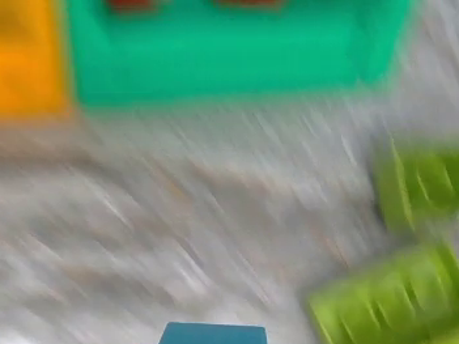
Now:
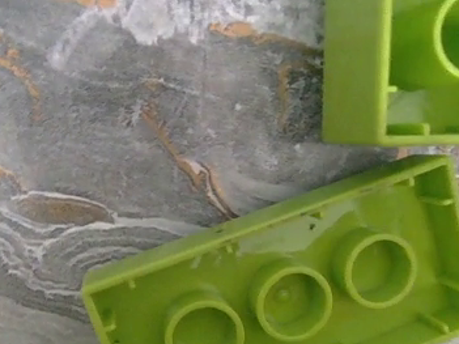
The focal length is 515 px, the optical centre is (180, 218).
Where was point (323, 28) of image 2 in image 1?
[375, 187]
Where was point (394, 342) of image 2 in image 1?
[437, 313]
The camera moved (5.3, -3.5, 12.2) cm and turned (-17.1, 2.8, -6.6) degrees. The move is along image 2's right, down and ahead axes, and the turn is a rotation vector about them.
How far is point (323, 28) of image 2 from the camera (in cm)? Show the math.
Same point in image 1: (375, 187)
Lens distortion: small
With the camera's turn undone = (375, 187) rotated by (17.1, -2.8, 6.6) degrees = (368, 50)
Shift in x = 368 - 323 = 45 px
Pixels from centre = 368 - 180 = 188 px
Depth = (focal length × move right - pixels from centre × move ahead) / shift = (515 × 5.3 - 188 × 12.2) / 45 = (2729.5 - 2293.6) / 45 = 435.9 / 45 = 9.7 cm
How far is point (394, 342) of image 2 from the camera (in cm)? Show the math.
Same point in image 1: (437, 313)
Lens distortion: small
With the camera's turn undone = (437, 313) rotated by (17.1, -2.8, 6.6) degrees = (399, 184)
Shift in y = 184 - 342 = -158 px
Pixels from centre = 184 - 218 = -34 px
Depth = (focal length × move down - pixels from centre × move ahead) / shift = (515 × (-3.5) - (-34) × 12.2) / (-158) = (-1802.5 - (-414.8)) / (-158) = -1387.7 / (-158) = 8.8 cm
